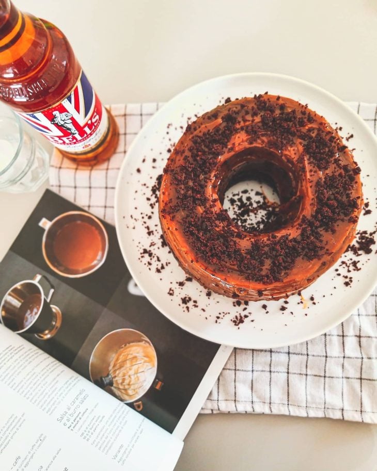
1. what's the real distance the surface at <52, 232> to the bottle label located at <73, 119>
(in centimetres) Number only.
15.2
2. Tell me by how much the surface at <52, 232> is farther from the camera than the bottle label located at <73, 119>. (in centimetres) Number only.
9.2
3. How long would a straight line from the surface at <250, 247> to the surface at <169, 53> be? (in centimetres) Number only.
28.8
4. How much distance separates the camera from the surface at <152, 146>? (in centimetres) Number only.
61.0
